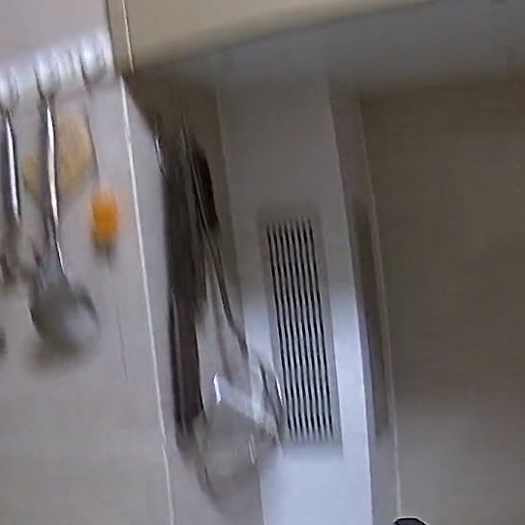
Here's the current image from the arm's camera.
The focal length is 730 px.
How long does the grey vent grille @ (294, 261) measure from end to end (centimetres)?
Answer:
Roughly 28.1 cm at its longest.
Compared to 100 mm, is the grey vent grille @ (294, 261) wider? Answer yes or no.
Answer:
no
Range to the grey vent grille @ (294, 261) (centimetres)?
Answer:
Somewhere near 86.4 cm.
